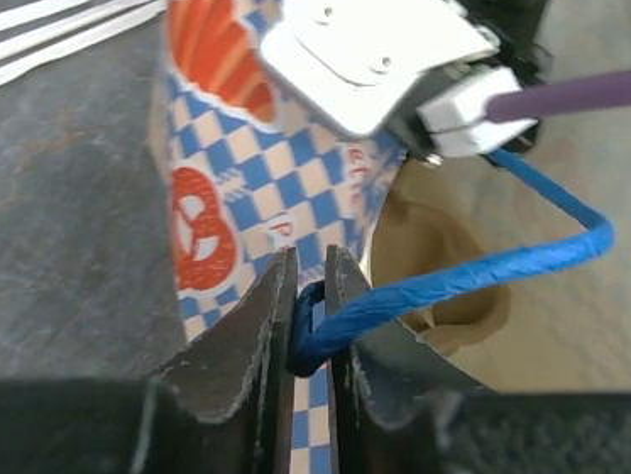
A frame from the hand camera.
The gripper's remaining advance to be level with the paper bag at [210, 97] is 107 mm.
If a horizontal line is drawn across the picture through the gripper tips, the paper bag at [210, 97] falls above it.
